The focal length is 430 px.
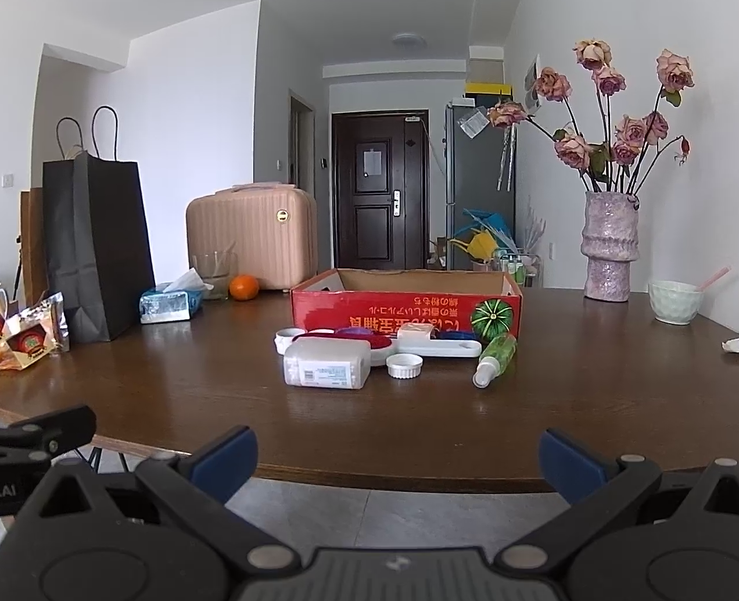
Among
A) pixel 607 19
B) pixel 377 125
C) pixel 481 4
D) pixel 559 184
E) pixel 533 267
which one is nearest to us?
pixel 607 19

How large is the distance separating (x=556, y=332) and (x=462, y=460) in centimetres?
39.0

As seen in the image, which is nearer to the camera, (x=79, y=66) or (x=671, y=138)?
(x=671, y=138)

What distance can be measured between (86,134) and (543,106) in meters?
3.773

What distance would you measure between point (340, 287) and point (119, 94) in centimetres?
363.0

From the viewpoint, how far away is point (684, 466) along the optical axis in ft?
0.832

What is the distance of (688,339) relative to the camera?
0.562m

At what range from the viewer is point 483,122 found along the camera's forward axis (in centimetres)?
314.3

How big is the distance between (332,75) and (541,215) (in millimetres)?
3427

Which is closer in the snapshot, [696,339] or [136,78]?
[696,339]

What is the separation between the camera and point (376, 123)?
4.919 m

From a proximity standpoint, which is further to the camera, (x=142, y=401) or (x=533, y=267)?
(x=533, y=267)

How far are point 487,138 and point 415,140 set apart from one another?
1873 mm

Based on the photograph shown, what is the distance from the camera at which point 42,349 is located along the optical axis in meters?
0.547

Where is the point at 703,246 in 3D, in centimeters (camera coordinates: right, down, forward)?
(70.2, -12.9, 71.2)

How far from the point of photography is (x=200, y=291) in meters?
0.823

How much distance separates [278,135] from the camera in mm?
3517

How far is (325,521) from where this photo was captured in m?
1.218

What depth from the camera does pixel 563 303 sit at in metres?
0.821

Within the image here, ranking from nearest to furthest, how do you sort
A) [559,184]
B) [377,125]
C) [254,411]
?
[254,411] → [559,184] → [377,125]

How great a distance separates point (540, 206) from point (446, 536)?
1.975 meters

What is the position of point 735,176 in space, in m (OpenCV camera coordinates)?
(0.674, -0.250, 0.566)

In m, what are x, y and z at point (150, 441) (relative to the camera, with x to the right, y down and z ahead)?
(-0.198, 0.122, 0.336)
